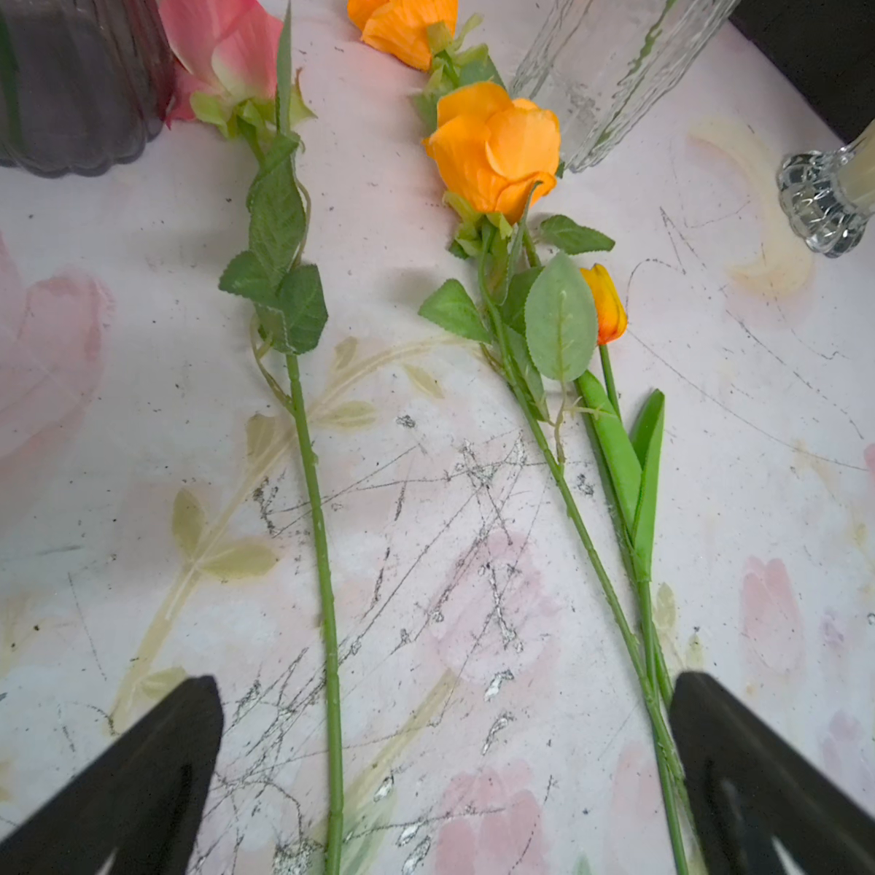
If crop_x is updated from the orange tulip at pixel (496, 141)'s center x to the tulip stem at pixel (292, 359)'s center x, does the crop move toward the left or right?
Left
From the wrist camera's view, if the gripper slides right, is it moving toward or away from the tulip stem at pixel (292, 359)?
Away from
